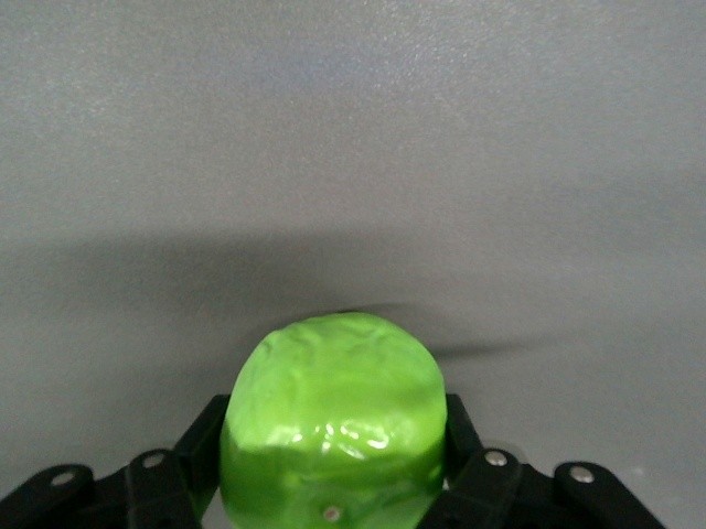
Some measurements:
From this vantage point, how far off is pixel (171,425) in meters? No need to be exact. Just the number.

0.18

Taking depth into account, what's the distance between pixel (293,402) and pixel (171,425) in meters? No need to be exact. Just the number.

0.09

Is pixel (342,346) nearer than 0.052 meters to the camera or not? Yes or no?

No.

